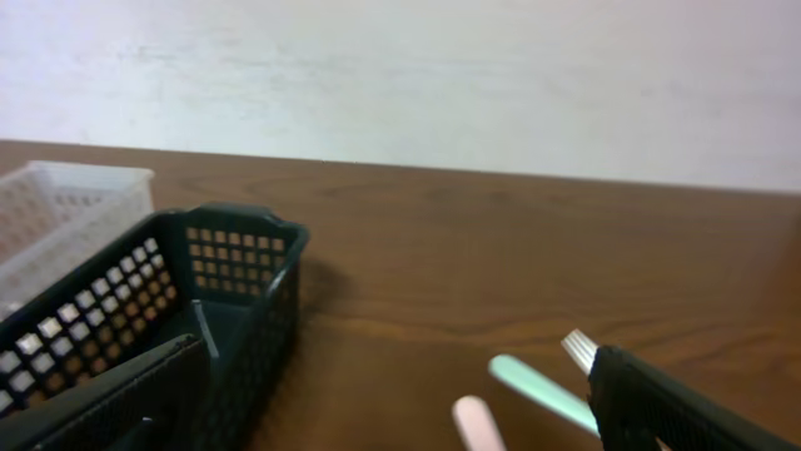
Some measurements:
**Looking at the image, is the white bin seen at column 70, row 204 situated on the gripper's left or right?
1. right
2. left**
2

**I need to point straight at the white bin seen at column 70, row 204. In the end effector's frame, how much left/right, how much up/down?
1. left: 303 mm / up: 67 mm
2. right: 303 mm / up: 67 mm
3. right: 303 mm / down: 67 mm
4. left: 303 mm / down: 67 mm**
4

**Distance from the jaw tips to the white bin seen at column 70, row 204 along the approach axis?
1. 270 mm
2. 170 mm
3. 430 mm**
1

